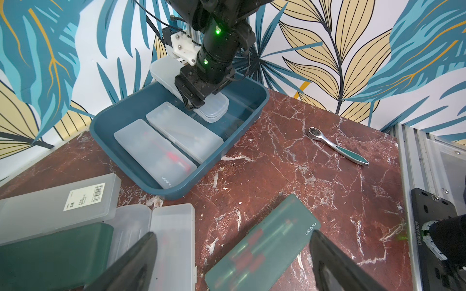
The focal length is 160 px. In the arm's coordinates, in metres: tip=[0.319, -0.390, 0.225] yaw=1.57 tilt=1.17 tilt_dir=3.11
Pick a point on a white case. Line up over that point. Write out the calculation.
White case: at (174, 239)
Spot straight below the gripper: (223, 269)
Gap right in the image: about -0.080 m
Gap up in the image: about 0.037 m
Image right, in the arm's axes = (cos(yaw), sin(yaw)) = (cos(1.57), sin(1.57)) = (0.001, 1.000)
Image up, in the arm's axes = (-sin(yaw), cos(yaw)) = (-1.000, 0.001)
Move = gap right * image right + gap up * image up = -0.080 * (0.001, 1.000) + 0.037 * (-1.000, 0.001) = (-0.037, -0.080) m
Target = tip + move = (0.319, -0.390) + (-0.037, -0.080) = (0.282, -0.470) m
Distance to move = sqrt((-0.037)^2 + (-0.080)^2) = 0.088 m
Lined up before the move (within 0.02 m)? 0.088 >= 0.02, so no
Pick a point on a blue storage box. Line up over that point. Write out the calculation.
Blue storage box: at (174, 193)
Spot straight below the gripper: (223, 269)
Gap right in the image: about -0.083 m
Gap up in the image: about 0.090 m
Image right, in the arm's axes = (cos(yaw), sin(yaw)) = (cos(1.57), sin(1.57)) = (0.001, 1.000)
Image up, in the arm's axes = (-sin(yaw), cos(yaw)) = (-1.000, 0.001)
Move = gap right * image right + gap up * image up = -0.083 * (0.001, 1.000) + 0.090 * (-1.000, 0.001) = (-0.090, -0.083) m
Target = tip + move = (0.319, -0.390) + (-0.090, -0.083) = (0.229, -0.473) m
Distance to move = sqrt((-0.090)^2 + (-0.083)^2) = 0.122 m
Lined up before the move (within 0.02 m)? 0.122 >= 0.02, so no
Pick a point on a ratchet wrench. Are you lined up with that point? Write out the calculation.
Ratchet wrench: at (337, 148)
Spot straight below the gripper: (223, 269)
Gap right in the image: about 0.279 m
Gap up in the image: about 0.231 m
Image right, in the arm's axes = (cos(yaw), sin(yaw)) = (cos(1.57), sin(1.57)) = (0.001, 1.000)
Image up, in the arm's axes = (-sin(yaw), cos(yaw)) = (-1.000, 0.001)
Move = gap right * image right + gap up * image up = 0.279 * (0.001, 1.000) + 0.231 * (-1.000, 0.001) = (-0.231, 0.279) m
Target = tip + move = (0.319, -0.390) + (-0.231, 0.279) = (0.088, -0.111) m
Distance to move = sqrt((-0.231)^2 + 0.279^2) = 0.362 m
Lined up (within 0.02 m)? 0.362 >= 0.02, so no
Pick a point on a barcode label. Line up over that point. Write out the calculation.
Barcode label: at (85, 197)
Spot straight below the gripper: (223, 269)
Gap right in the image: about -0.231 m
Gap up in the image: about 0.089 m
Image right, in the arm's axes = (cos(yaw), sin(yaw)) = (cos(1.57), sin(1.57)) = (0.001, 1.000)
Image up, in the arm's axes = (-sin(yaw), cos(yaw)) = (-1.000, 0.001)
Move = gap right * image right + gap up * image up = -0.231 * (0.001, 1.000) + 0.089 * (-1.000, 0.001) = (-0.089, -0.231) m
Target = tip + move = (0.319, -0.390) + (-0.089, -0.231) = (0.230, -0.621) m
Distance to move = sqrt((-0.089)^2 + (-0.231)^2) = 0.248 m
Lined up before the move (within 0.02 m)? 0.248 >= 0.02, so no
